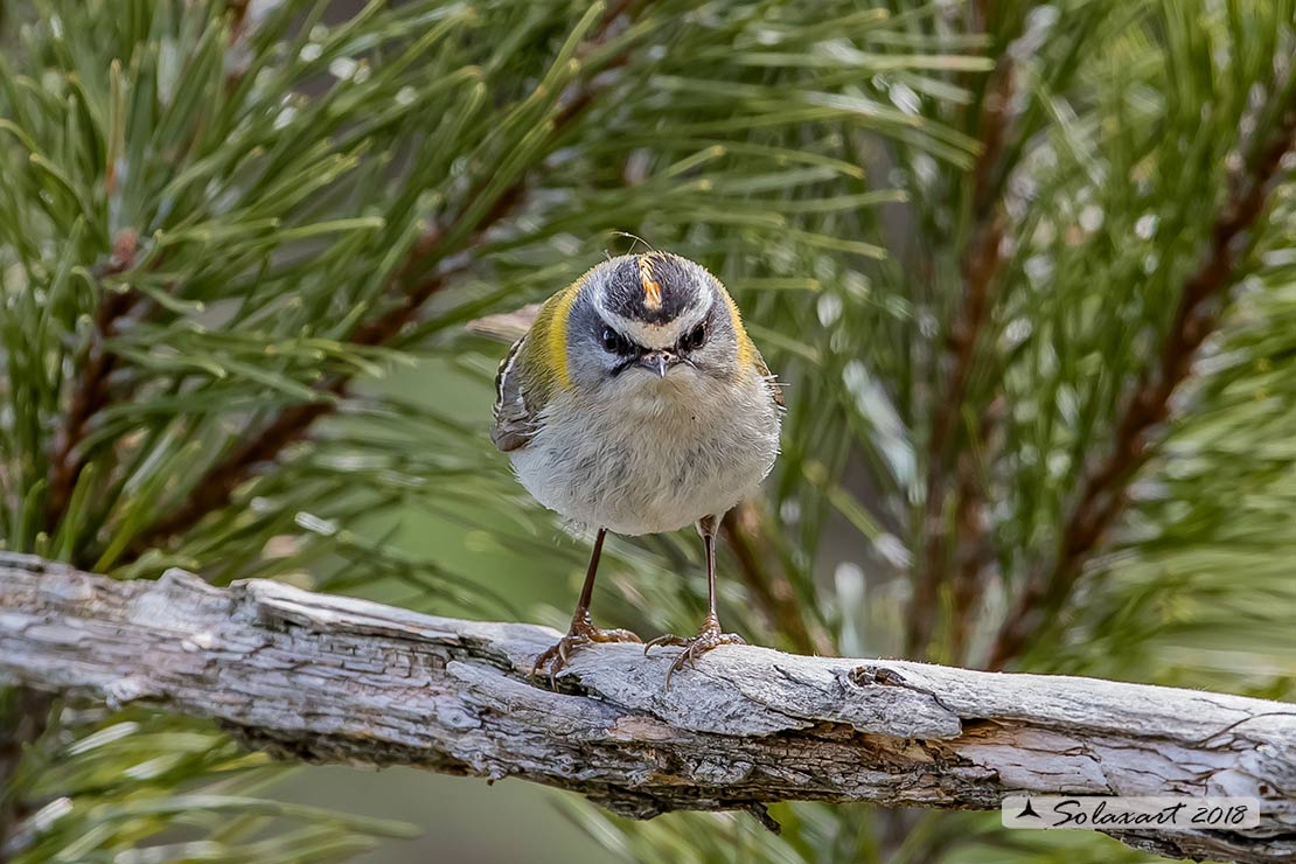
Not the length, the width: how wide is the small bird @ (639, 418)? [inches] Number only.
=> 1.9
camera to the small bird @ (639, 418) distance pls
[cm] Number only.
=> 34.4
